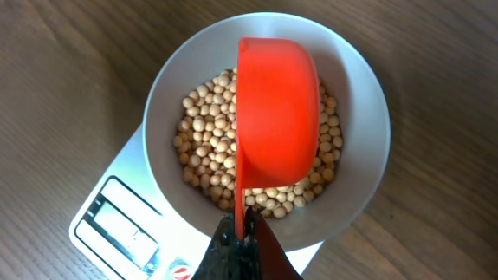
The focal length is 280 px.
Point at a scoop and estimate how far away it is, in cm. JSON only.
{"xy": [276, 94], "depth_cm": 9.3}
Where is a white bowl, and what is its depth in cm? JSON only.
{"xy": [205, 55], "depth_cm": 16.1}
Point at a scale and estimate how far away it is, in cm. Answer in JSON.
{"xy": [132, 235], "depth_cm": 20.1}
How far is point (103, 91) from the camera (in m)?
0.241
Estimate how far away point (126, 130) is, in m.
0.233
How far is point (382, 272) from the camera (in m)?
0.198
